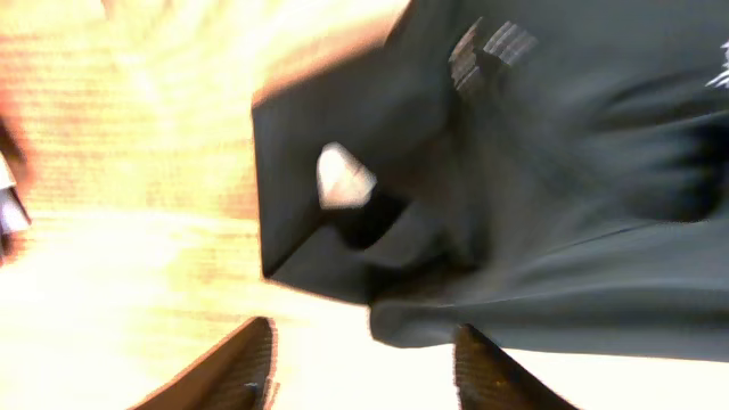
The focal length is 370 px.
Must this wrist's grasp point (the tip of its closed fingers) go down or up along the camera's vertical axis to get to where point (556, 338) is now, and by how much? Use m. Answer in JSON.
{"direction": "down", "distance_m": 0.047}

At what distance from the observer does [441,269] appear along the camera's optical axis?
0.710ft

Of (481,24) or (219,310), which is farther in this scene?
(219,310)

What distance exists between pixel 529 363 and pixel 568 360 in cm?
2.4

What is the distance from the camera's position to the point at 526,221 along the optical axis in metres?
0.20

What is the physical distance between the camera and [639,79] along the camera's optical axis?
172 mm

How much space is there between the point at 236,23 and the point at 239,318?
0.18 metres

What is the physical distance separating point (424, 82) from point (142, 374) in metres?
0.29

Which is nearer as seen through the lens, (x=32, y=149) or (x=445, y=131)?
(x=445, y=131)

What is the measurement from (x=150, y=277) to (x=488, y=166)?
22.8 centimetres

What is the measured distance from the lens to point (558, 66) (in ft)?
0.57

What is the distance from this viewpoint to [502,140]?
0.19 metres

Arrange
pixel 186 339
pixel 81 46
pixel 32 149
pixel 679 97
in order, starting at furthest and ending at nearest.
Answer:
pixel 186 339
pixel 32 149
pixel 81 46
pixel 679 97

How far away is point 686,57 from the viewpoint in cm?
16.7

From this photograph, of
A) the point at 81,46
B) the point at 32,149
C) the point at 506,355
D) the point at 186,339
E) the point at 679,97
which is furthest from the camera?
the point at 186,339

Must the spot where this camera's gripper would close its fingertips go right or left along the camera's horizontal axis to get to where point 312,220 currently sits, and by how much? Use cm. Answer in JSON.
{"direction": "left", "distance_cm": 3.0}

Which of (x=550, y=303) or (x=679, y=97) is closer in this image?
(x=679, y=97)

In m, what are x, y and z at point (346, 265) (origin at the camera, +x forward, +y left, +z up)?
(0.226, 0.011, -0.036)

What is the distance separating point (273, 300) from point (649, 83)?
0.782ft

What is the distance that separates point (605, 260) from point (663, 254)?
0.095 ft

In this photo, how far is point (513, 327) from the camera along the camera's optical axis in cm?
22.5

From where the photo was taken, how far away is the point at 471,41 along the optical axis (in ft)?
0.58

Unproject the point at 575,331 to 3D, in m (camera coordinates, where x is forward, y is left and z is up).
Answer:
(0.221, -0.127, -0.076)

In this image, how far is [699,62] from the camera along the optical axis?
16.6cm

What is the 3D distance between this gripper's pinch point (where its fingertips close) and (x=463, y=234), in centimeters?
12.8

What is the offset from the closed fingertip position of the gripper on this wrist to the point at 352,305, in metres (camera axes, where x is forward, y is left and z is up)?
(0.142, 0.007, -0.030)

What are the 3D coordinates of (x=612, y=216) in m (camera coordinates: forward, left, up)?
(0.194, -0.131, -0.006)
